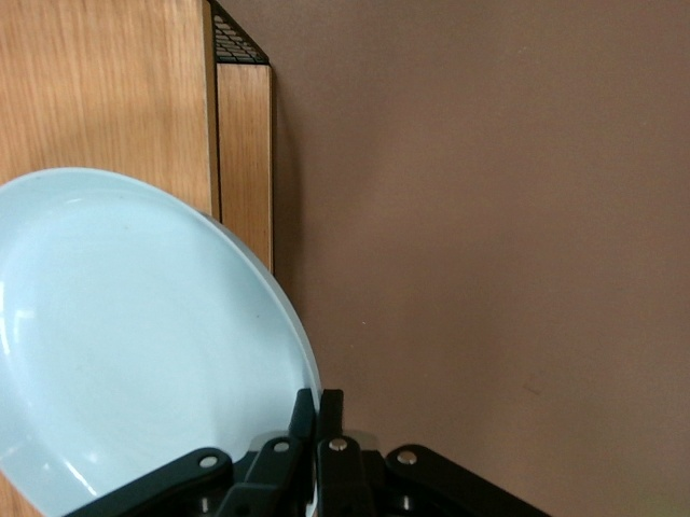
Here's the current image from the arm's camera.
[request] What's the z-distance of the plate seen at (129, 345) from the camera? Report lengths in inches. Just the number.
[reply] 7.2
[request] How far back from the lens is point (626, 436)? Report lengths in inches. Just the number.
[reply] 16.4
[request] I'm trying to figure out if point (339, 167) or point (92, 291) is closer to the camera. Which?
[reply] point (92, 291)
